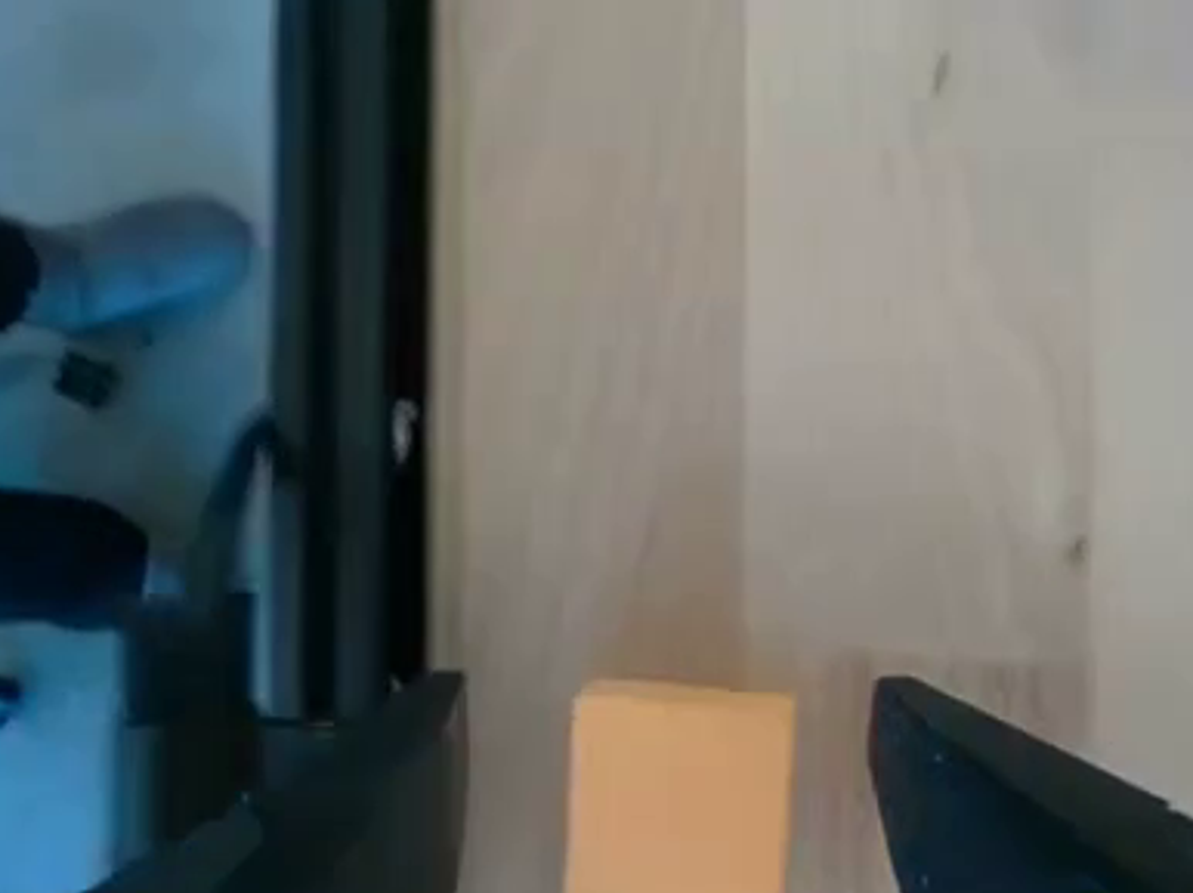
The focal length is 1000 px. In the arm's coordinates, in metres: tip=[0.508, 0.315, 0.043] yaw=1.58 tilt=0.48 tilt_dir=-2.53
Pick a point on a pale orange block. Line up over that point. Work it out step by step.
Pale orange block: pixel (681, 755)
Spot straight below the gripper: (716, 701)
Error right in the image ≈ -0.005 m
Error up in the image ≈ -0.008 m
Image right, in the arm's axes = (cos(yaw), sin(yaw)) = (cos(1.58), sin(1.58)) = (-0.009, 1.000)
Image up, in the arm's axes = (-sin(yaw), cos(yaw)) = (-1.000, -0.009)
Move = error right × image right + error up × image up = -0.005 × (-0.009, 1.000) + (-0.008) × (-1.000, -0.009) = (0.008, -0.005) m
New position = tip + move = (0.508, 0.315) + (0.008, -0.005) = (0.516, 0.310) m
Distance to move = √(0.008² + (-0.005)²) = 0.009 m
Lined up already (within 0.02 m)? 0.009 < 0.02, so yes
